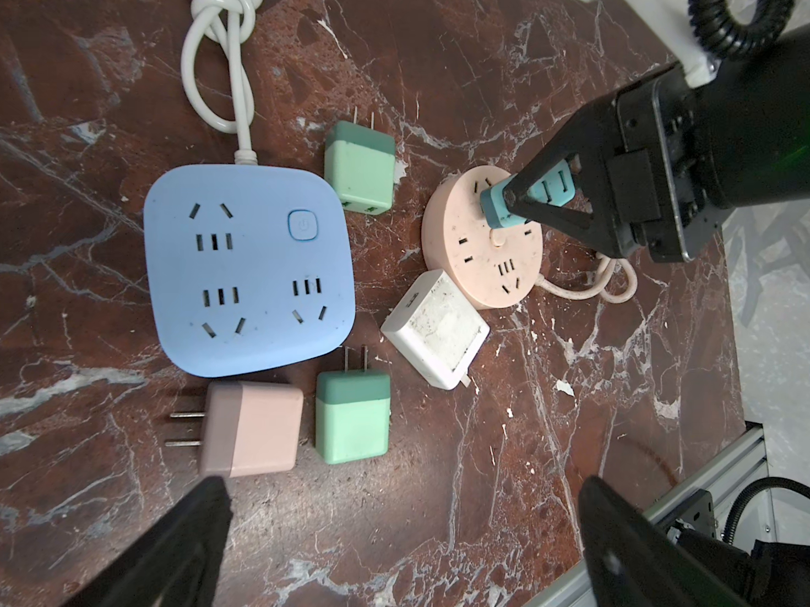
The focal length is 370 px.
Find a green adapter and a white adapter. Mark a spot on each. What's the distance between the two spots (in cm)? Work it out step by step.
Green adapter: pixel (360, 168), depth ≈ 22.8 cm
White adapter: pixel (435, 332), depth ≈ 24.3 cm
Gap in the image plane ≈ 10.7 cm
Depth gap = 24.3 − 22.8 = 1.5 cm
Straight-line distance = √(gap in the image plane² + depth gap²) = √(10.7² + 1.5²) = 10.8 cm
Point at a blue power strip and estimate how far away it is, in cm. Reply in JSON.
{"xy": [247, 268], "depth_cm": 18.7}
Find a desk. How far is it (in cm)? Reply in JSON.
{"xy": [510, 446], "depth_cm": 31.2}
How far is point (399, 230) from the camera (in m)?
0.27
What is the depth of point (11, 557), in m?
0.16
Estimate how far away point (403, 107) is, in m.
0.28
